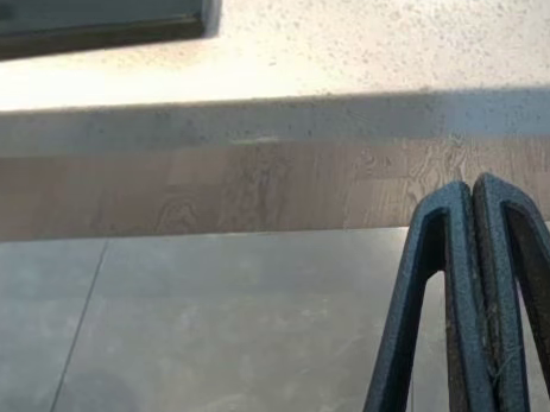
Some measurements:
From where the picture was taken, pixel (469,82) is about 0.4m away.
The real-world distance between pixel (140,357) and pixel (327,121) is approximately 1.0m.
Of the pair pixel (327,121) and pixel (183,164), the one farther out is pixel (183,164).
